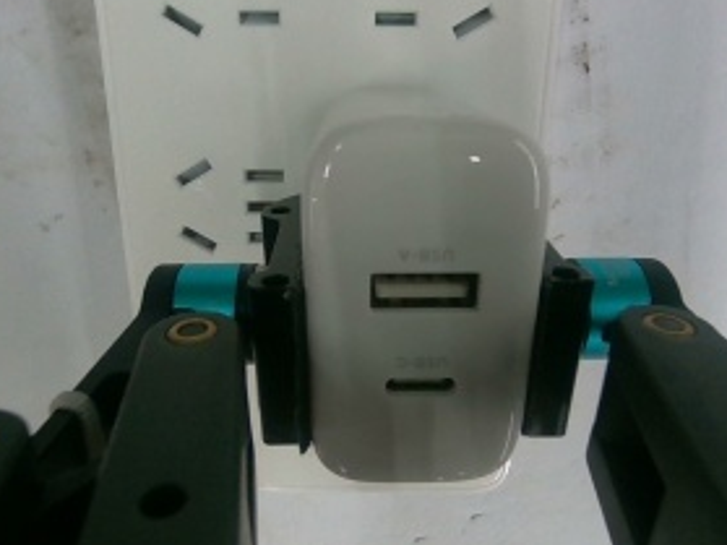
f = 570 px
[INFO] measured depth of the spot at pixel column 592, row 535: 17.8 centimeters
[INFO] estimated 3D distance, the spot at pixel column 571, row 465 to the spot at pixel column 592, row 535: 2.8 centimeters
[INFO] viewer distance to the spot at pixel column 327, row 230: 8.1 centimeters
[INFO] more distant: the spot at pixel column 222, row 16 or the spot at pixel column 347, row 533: The spot at pixel column 347, row 533
